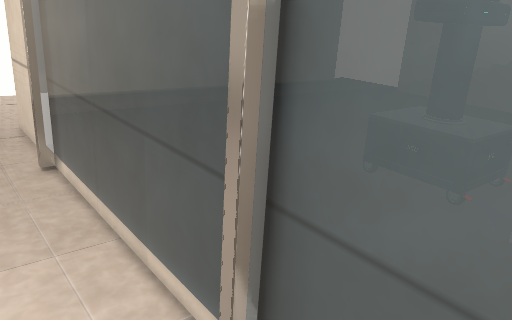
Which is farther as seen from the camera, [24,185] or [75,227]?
[24,185]

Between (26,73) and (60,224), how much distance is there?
106.1cm

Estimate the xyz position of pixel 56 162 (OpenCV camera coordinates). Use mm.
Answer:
(-903, 11, 1874)

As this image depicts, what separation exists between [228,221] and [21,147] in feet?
6.089

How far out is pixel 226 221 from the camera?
689 mm

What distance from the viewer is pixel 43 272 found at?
1.142 m

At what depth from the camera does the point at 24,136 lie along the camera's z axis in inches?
90.76

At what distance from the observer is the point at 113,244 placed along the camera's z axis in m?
1.300

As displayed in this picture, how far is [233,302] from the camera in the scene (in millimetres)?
716

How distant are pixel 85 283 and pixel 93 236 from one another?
0.255 meters

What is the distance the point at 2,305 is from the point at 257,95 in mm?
860

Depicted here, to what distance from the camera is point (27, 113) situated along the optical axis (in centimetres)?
221.8

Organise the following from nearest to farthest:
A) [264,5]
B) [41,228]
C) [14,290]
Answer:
[264,5], [14,290], [41,228]

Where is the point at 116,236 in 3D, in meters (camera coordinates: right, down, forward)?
(-0.454, 0.249, 1.347)

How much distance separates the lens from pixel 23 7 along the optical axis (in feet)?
5.280

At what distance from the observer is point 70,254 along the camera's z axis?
4.046ft

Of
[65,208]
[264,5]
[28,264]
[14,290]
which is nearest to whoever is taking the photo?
[264,5]

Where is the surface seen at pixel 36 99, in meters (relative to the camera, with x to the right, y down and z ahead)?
(-0.918, -0.253, 1.732)

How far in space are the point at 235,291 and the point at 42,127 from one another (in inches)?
56.34

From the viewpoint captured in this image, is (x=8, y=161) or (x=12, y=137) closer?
(x=8, y=161)

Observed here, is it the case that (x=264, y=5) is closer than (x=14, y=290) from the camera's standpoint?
Yes

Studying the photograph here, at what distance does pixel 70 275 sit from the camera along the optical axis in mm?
1137

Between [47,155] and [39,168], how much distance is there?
9.3cm
